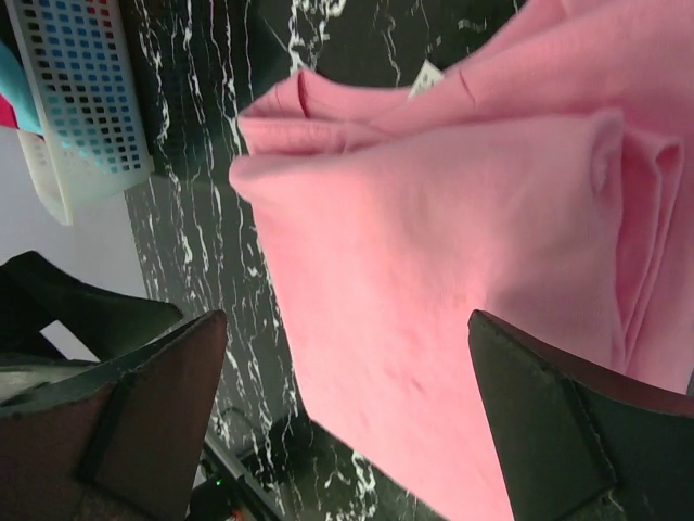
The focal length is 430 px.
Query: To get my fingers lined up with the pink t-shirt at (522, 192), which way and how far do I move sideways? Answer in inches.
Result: right 2.2
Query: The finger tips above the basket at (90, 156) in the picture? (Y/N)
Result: N
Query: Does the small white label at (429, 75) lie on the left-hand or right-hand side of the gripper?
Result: right
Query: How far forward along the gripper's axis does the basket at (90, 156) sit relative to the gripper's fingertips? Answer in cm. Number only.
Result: 29.2
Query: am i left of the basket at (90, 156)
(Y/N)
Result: N
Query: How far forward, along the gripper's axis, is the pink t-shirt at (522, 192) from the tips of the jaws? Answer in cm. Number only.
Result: 2.0
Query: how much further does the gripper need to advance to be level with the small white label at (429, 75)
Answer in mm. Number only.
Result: 99
